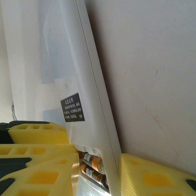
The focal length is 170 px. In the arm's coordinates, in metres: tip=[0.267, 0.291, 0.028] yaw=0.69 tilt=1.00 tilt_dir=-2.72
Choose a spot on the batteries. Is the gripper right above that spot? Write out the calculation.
Batteries: pixel (95, 166)
Going straight down, the gripper lands at: (101, 160)
Offset right in the image ≈ -0.005 m
Offset up in the image ≈ -0.008 m
Image right, in the arm's axes = (cos(yaw), sin(yaw)) = (cos(0.69), sin(0.69)) = (0.771, 0.637)
Image up, in the arm's axes = (-sin(yaw), cos(yaw)) = (-0.637, 0.771)
Move = offset right × image right + offset up × image up = -0.005 × (0.771, 0.637) + (-0.008) × (-0.637, 0.771) = (0.001, -0.009) m
Goal = tip + move = (0.267, 0.291) + (0.001, -0.009) = (0.268, 0.282) m
Distance to move = √(0.001² + (-0.009)²) = 0.009 m
Lined up (within 0.02 m)? 0.009 < 0.02, so yes
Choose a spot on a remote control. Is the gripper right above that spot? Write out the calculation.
Remote control: pixel (74, 76)
Going straight down, the gripper lands at: (101, 160)
Offset right in the image ≈ -0.024 m
Offset up in the image ≈ 0.046 m
Image right, in the arm's axes = (cos(yaw), sin(yaw)) = (cos(0.69), sin(0.69)) = (0.771, 0.637)
Image up, in the arm's axes = (-sin(yaw), cos(yaw)) = (-0.637, 0.771)
Move = offset right × image right + offset up × image up = -0.024 × (0.771, 0.637) + 0.046 × (-0.637, 0.771) = (-0.048, 0.020) m
Goal = tip + move = (0.267, 0.291) + (-0.048, 0.020) = (0.219, 0.311) m
Distance to move = √((-0.048)² + 0.020²) = 0.052 m
Lined up (within 0.02 m)? 0.052 ≥ 0.02, so no
